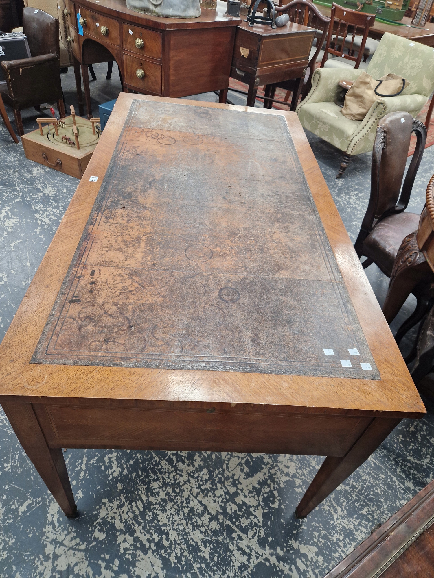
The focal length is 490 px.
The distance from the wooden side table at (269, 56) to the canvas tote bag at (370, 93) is 0.63 m.
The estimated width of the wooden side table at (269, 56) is 0.54 m.
